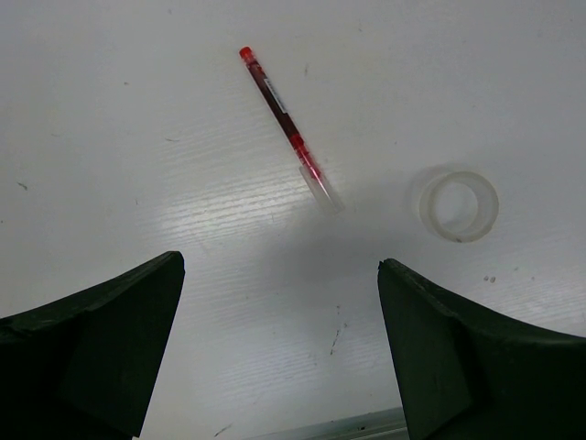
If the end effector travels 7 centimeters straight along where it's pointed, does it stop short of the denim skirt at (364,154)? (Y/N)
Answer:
Not in the image.
Find a red pen. Give the pixel, then the depth in cm.
Answer:
(279,115), 27.0 centimeters
